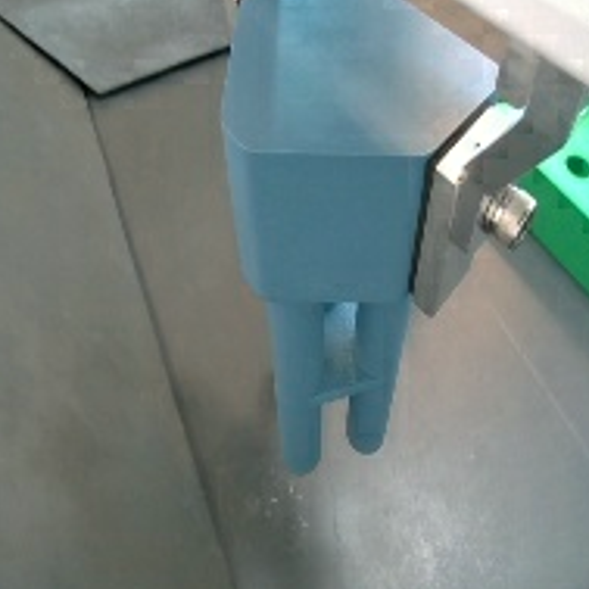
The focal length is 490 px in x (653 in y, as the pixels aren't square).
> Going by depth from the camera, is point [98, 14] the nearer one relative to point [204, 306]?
No.
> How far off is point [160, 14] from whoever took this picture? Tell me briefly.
Around 20.4 inches.
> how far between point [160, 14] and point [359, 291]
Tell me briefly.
Somewhere around 18.6 inches.
